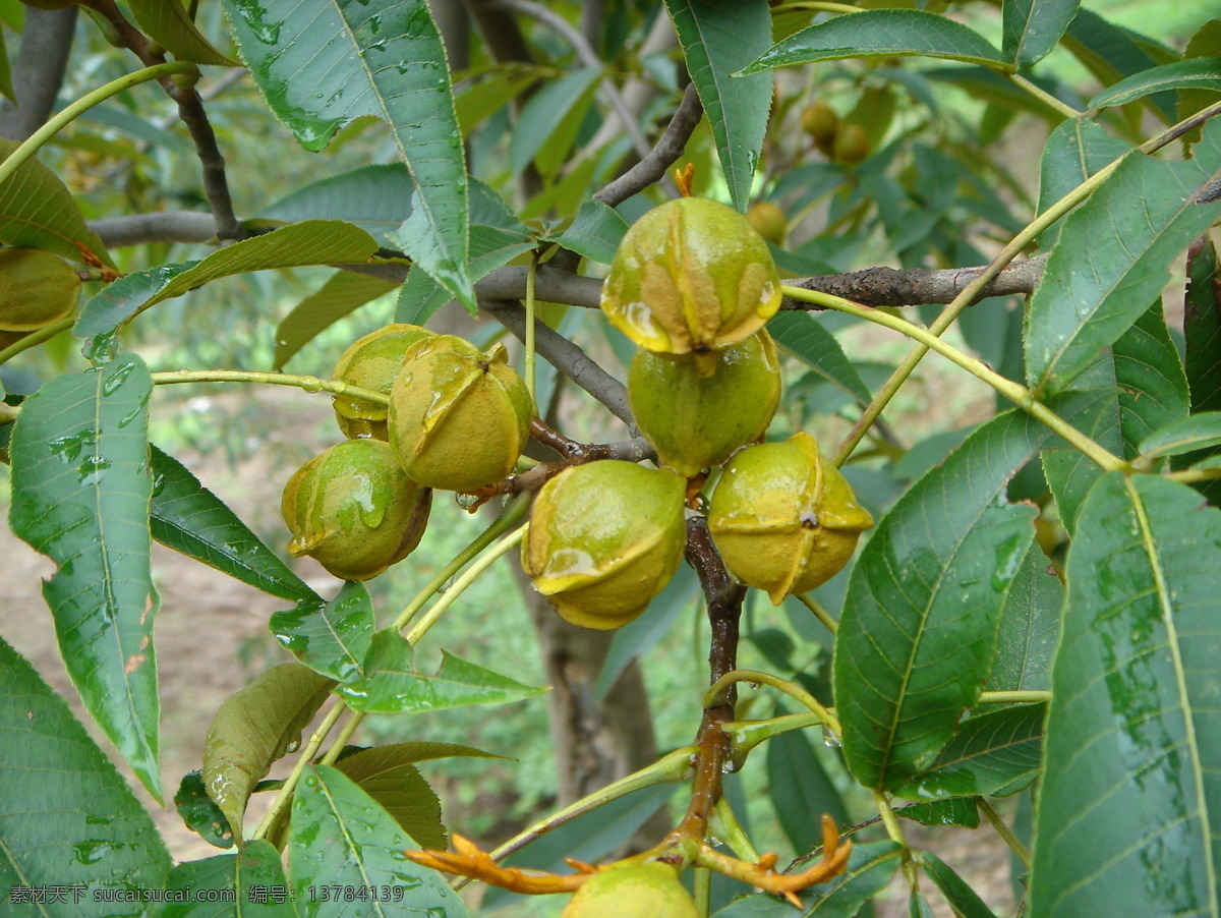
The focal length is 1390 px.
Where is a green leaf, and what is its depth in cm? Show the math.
Position in the image: (97, 540)
Edge pixels: (71, 377), (159, 797)
Apparent span = √((159 − 71)² + (797 − 377)²) = 429 px
Real span ≈ 7.2 cm
Depth = focal length × real span / apparent span = 1390 × 7.2 / 429 = 23.3 cm
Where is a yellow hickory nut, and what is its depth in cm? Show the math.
Position in the image: (691, 279)
Edge pixels: (602, 294), (774, 265)
Apparent span = √((774 − 602)² + (294 − 265)²) = 174 px
Real span ≈ 3.1 cm
Depth = focal length × real span / apparent span = 1390 × 3.1 / 174 = 24.8 cm
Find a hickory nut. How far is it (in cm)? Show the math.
Position in the image: (786, 518)
Edge pixels: (751, 447), (817, 585)
Apparent span = √((817 − 751)² + (585 − 447)²) = 153 px
Real span ≈ 2.8 cm
Depth = focal length × real span / apparent span = 1390 × 2.8 / 153 = 25.4 cm
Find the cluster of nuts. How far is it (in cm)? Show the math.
Position in the image: (604, 501)
Edge pixels: (287, 485), (810, 438)
Apparent span = √((810 − 287)² + (485 − 438)²) = 525 px
Real span ≈ 9.6 cm
Depth = focal length × real span / apparent span = 1390 × 9.6 / 525 = 25.4 cm
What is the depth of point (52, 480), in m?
0.239
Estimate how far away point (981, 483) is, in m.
0.235
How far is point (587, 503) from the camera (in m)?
0.255
